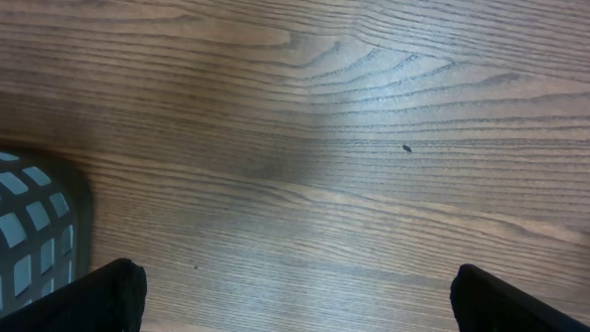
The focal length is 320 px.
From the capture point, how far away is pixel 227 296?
310 mm

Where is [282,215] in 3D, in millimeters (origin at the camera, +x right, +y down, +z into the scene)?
(-11, 44, 289)

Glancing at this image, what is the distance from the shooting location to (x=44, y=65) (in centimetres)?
26.0

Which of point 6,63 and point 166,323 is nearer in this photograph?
point 6,63

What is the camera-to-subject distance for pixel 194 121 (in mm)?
269

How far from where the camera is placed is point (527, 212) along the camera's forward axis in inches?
11.22

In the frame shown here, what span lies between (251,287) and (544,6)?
33.9cm

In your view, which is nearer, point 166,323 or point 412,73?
point 412,73

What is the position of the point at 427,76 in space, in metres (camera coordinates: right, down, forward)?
(0.107, -0.072, 0.258)

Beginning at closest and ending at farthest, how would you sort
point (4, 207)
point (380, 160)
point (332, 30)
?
point (4, 207) → point (332, 30) → point (380, 160)

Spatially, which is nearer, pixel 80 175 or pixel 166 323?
pixel 80 175

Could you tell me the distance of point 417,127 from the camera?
0.268 meters

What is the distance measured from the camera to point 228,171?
0.917 ft

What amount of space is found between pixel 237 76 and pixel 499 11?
20.9 centimetres

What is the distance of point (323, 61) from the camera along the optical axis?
25.6cm

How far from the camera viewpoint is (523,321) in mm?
67

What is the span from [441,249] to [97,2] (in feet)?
1.168

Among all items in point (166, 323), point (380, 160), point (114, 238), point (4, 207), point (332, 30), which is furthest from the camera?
point (166, 323)

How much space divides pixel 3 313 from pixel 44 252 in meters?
0.041

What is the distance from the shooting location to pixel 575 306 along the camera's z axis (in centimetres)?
30.7

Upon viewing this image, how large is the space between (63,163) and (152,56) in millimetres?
122

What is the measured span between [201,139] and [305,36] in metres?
0.120

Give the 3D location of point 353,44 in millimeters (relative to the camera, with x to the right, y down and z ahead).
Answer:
(46, -96, 253)
